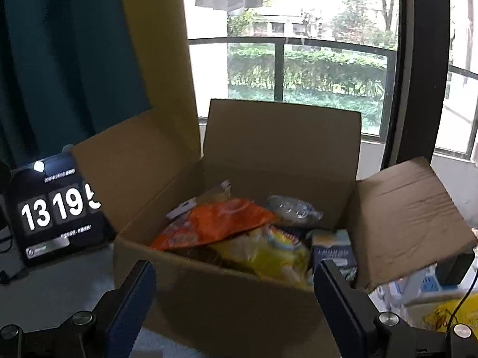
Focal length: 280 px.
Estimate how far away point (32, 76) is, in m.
0.38
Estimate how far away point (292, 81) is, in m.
1.72
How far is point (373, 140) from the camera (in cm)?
168.4
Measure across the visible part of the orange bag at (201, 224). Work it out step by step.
True span: about 14.5 cm
Endpoints: (155, 237), (263, 207)
Span in the image = sqrt((263 - 155)^2 + (237 - 207)^2) = 112 px
